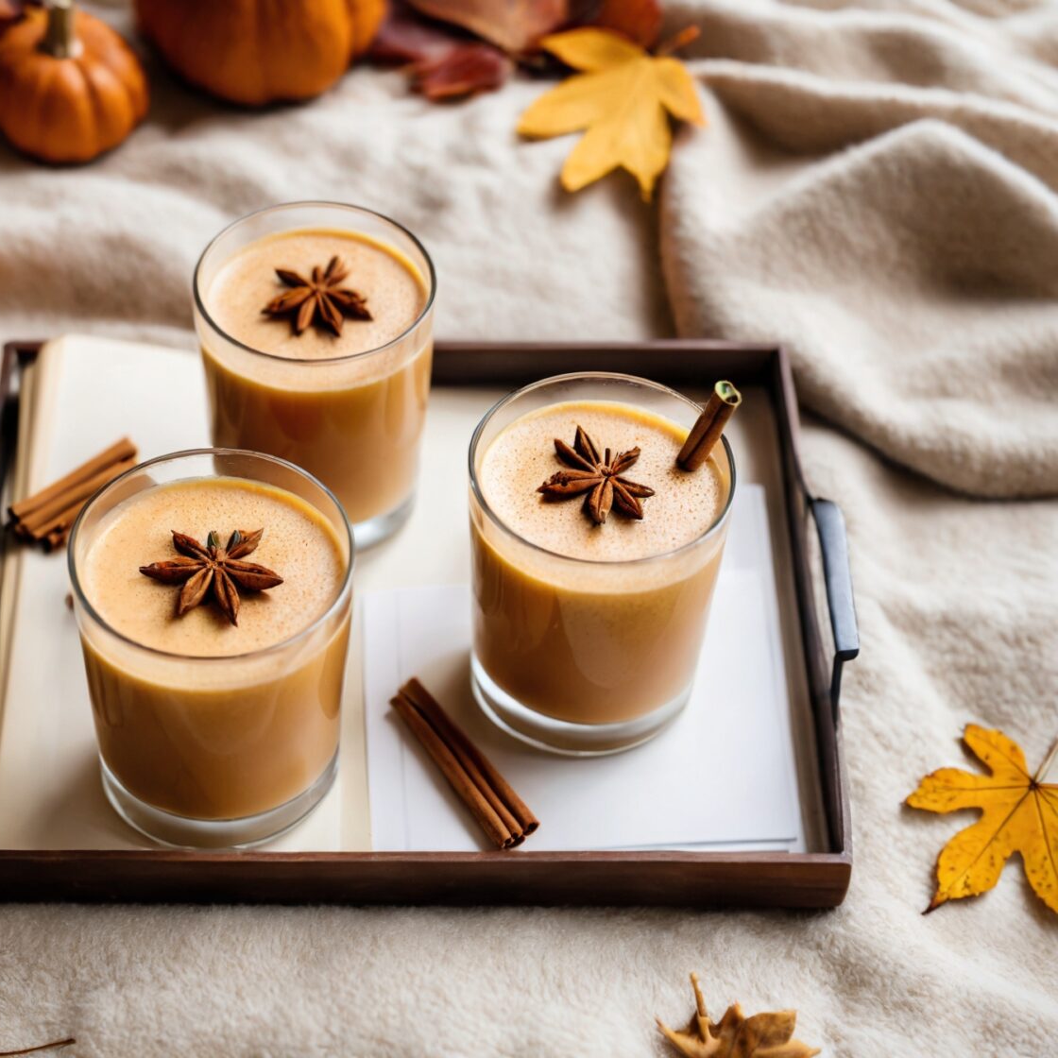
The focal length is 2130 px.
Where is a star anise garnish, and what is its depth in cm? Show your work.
Position in the image: (213, 571)
Endpoints: (140, 571), (281, 577)
Apparent span = sqrt((281 - 140)^2 + (577 - 571)^2) = 141 px
Actual span ≈ 3.8 cm
Distance from the camera = focal length * actual span / apparent span = 2130 * 3.8 / 141 = 57.4 cm
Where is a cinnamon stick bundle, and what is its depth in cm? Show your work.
Position in the image: (465, 767)
Endpoints: (402, 684), (522, 844)
Apparent span = sqrt((522 - 402)^2 + (844 - 684)^2) = 200 px
Actual span ≈ 5.9 cm
Distance from the camera = focal length * actual span / apparent span = 2130 * 5.9 / 200 = 62.8 cm
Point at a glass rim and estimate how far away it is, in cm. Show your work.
Position in the image: (208, 657)
Endpoints: (66, 559), (352, 559)
Apparent span = 352 - 66 = 286 px
Actual span ≈ 7.6 cm
Distance from the camera = focal length * actual span / apparent span = 2130 * 7.6 / 286 = 56.6 cm
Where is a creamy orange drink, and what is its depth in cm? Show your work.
Position in the image: (214, 643)
Endpoints: (210, 451), (217, 844)
Apparent span = sqrt((217 - 210)^2 + (844 - 451)^2) = 393 px
Actual span ≈ 10.9 cm
Distance from the camera = focal length * actual span / apparent span = 2130 * 10.9 / 393 = 59.1 cm
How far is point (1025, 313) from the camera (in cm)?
76.9
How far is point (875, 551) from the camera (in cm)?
71.9
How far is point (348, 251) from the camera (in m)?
0.683
